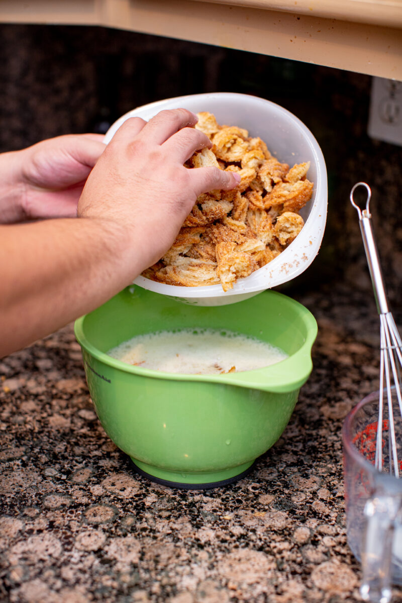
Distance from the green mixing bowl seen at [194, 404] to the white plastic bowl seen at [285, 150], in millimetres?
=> 312
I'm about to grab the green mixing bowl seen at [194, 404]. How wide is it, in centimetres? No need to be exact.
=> 21
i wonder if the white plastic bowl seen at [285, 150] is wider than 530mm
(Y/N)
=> N.
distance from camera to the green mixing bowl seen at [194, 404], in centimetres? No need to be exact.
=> 82
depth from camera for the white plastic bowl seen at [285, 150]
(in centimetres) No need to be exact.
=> 96
